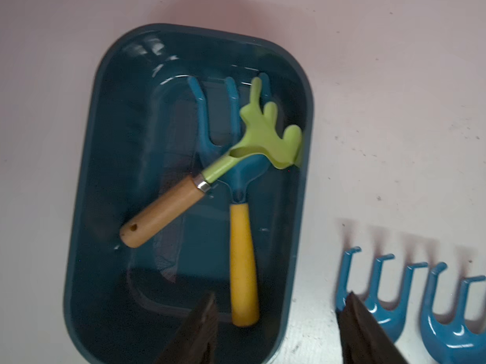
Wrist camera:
1. Which way should I jog the tool to line it up with the wooden handle located at (178, 199), left or right?
(a) left (b) right
a
2. how far forward along the gripper's pointing direction is the wooden handle located at (178, 199) relative to the finger tips
(a) 202 mm (b) 133 mm (c) 88 mm (d) 58 mm
b
